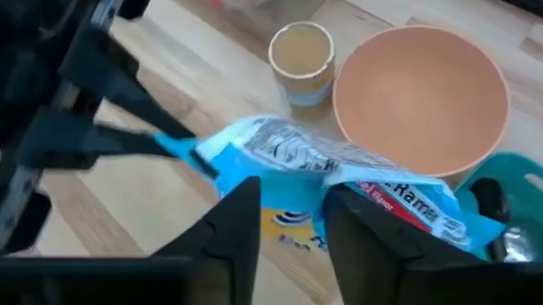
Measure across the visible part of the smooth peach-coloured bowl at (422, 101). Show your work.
Real span: about 14.8 cm
Edge pixels: (346, 60), (502, 134)
Span in pixels = sqrt((502 - 346)^2 + (134 - 60)^2) = 173 px
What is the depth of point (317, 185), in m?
0.104
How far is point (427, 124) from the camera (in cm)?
34.9
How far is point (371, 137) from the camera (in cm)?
35.0
